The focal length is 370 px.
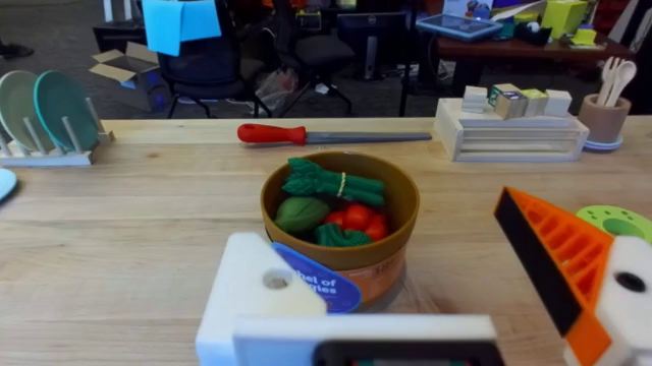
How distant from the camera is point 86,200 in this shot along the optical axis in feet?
1.55

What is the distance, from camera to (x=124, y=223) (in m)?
0.44

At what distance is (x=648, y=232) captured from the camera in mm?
393

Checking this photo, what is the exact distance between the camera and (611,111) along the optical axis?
0.53 meters

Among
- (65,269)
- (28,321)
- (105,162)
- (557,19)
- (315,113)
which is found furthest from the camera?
(315,113)

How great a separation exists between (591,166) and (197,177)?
22.05 inches

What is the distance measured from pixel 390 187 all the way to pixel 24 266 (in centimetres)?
38.5

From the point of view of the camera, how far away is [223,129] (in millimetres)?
628

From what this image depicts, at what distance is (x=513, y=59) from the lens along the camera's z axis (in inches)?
53.66

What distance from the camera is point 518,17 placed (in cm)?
153.9

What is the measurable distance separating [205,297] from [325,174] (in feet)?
0.54

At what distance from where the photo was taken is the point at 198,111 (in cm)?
266.6

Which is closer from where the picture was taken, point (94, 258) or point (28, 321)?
point (28, 321)

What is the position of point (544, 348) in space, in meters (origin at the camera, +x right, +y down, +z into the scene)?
(0.185, 0.135, 0.309)

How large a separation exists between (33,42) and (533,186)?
5283 millimetres

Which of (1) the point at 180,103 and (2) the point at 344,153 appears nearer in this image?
(2) the point at 344,153

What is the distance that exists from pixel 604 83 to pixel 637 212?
221 mm

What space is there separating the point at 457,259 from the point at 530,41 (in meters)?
1.34

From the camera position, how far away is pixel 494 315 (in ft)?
1.10

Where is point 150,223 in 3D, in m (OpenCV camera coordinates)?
(-0.204, 0.043, 0.437)

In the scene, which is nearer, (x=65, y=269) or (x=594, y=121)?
(x=65, y=269)

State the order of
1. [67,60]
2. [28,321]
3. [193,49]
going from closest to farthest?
[28,321], [193,49], [67,60]

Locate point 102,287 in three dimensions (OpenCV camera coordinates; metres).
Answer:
(-0.216, 0.099, 0.363)
